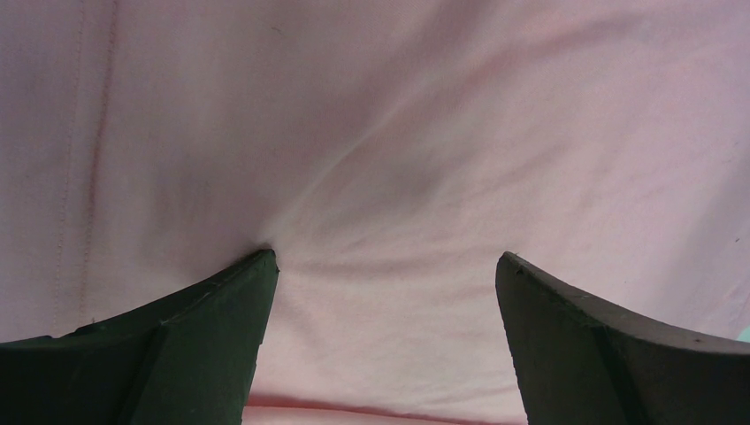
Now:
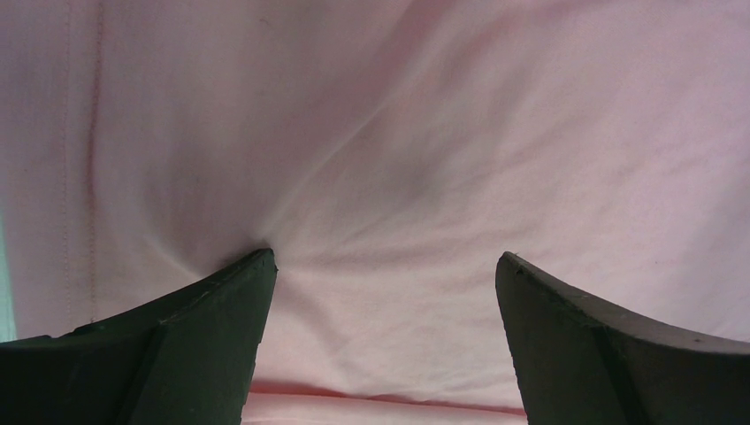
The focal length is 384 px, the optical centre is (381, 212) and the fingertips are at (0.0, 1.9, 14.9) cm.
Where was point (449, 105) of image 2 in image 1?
[447, 125]
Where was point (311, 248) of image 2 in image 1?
[310, 255]
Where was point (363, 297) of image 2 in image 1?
[355, 306]
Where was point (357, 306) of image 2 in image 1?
[349, 316]
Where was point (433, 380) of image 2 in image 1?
[415, 392]
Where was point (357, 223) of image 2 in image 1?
[357, 233]
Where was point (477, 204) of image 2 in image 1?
[470, 220]
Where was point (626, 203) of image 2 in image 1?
[606, 224]
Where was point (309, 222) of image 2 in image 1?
[311, 229]
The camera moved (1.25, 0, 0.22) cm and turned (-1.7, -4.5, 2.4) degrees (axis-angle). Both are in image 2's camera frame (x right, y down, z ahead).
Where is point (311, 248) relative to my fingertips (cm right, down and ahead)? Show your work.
Match in image 1: (310, 255)
Lens distortion: small
With the camera's turn undone = (310, 255) rotated by (1.7, 4.5, -2.4) degrees = (343, 245)
Parallax in x = 343 - 311 = 32 px
Pixels from centre = 343 - 381 = -38 px
Depth = (focal length * move right - pixels from centre * move ahead) / parallax = (384 * 1.25 - (-38) * 0.22) / 32 = (480 - (-8.36)) / 32 = 488.36 / 32 = 15.3 cm
Right of the camera = (x - centre x) * depth / focal length = (311 - 381) * 15.3 / 384 = -2.8 cm
Down from the camera = (y - centre y) * depth / focal length = (248 - 212) * 15.3 / 384 = 1.4 cm
From the fingertips = (right, down, depth) - fingertips = (-2.8, 1.4, 15.3) - (0.0, 1.9, 14.9) = (-2.8, -0.5, 0.4) cm
Between the fingers? maybe
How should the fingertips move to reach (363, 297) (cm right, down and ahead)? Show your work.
Match in image 1: (355, 306)
Lens distortion: small
With the camera's turn undone = (355, 306) rotated by (1.7, 4.5, -2.4) degrees = (389, 294)
Parallax in x = 389 - 363 = 26 px
Pixels from centre = 389 - 381 = 8 px
Depth = (focal length * move right - pixels from centre * move ahead) / parallax = (384 * 1.25 - 8 * 0.22) / 26 = (480 - 1.76) / 26 = 478.24 / 26 = 18.4 cm
Right of the camera = (x - centre x) * depth / focal length = (363 - 381) * 18.4 / 384 = -0.9 cm
Down from the camera = (y - centre y) * depth / focal length = (297 - 212) * 18.4 / 384 = 4.1 cm
From the fingertips = (right, down, depth) - fingertips = (-0.9, 4.1, 18.4) - (0.0, 1.9, 14.9) = (-0.9, 2.2, 3.5) cm
Between the fingers? no
